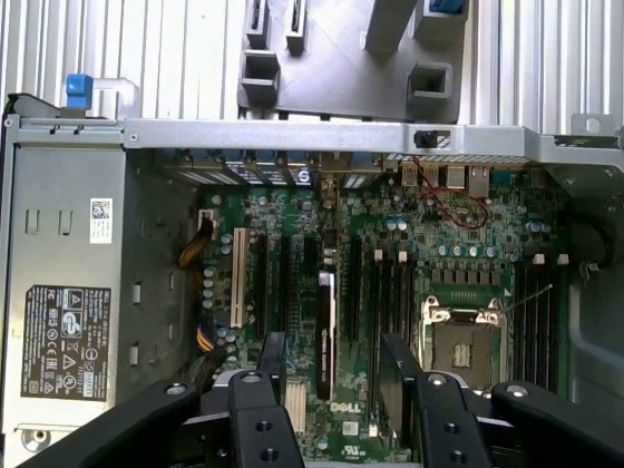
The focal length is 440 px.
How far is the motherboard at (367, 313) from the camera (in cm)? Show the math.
True size ≈ 31.2 cm
Edge pixels: (200, 313), (558, 313)
Size in the image = 558 - 200 = 358 px
Distance = focal length · true size / size in the image = 440 · 31.2 / 358 = 38.3 cm
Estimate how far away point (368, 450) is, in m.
0.38
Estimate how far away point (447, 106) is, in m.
0.41
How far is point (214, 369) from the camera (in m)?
0.33
